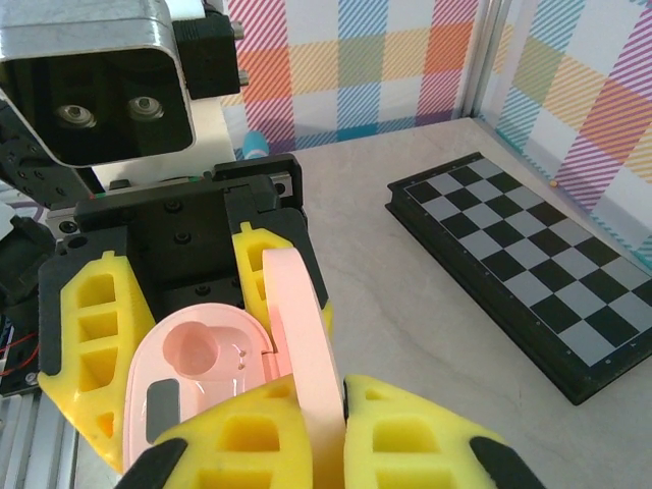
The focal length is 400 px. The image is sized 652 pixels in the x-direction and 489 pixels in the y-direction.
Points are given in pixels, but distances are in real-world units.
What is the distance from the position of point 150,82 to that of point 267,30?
61.3 cm

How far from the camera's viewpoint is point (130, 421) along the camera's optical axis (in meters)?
0.099

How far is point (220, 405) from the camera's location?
74 mm

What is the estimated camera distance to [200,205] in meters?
0.150

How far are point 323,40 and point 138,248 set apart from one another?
63.4cm

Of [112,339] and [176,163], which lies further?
[176,163]

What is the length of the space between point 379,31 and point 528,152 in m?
0.347

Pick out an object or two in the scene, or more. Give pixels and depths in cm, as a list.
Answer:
- upright lid [295,307]: 8.2 cm

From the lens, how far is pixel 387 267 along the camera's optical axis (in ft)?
1.782

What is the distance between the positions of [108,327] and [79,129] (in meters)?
0.058

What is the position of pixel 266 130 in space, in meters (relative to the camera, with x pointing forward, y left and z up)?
(0.760, 0.104, 0.218)

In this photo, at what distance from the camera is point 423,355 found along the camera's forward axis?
0.455m

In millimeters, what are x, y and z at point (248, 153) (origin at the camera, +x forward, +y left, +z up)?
(670, 122, 155)

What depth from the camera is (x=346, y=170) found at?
693 mm

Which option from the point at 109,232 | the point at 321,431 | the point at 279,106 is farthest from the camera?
the point at 279,106

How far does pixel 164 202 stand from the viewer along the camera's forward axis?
5.69 inches

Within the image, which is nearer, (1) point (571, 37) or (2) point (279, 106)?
(1) point (571, 37)

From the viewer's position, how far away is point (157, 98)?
10.7cm
